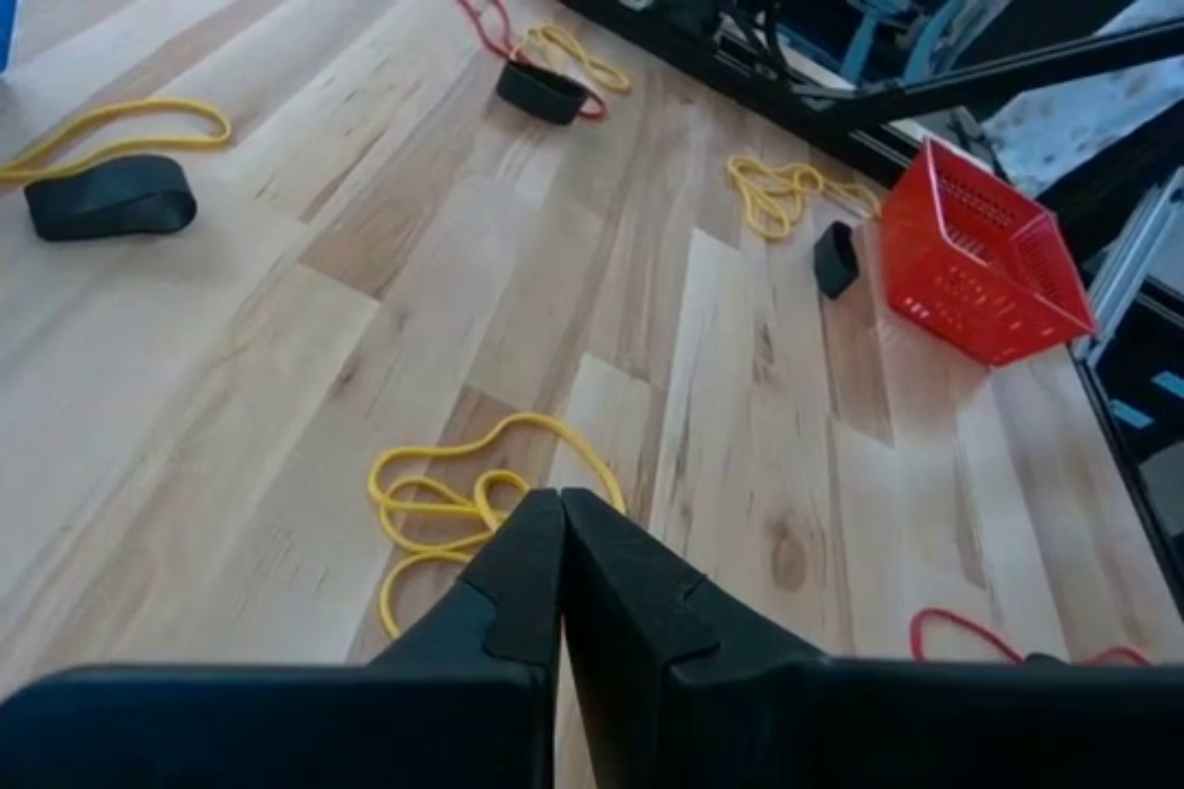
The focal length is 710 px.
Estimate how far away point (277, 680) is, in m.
0.035
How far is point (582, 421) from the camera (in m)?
0.295
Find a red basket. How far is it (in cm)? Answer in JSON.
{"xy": [974, 259], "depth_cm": 41.1}
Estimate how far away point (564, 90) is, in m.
0.429
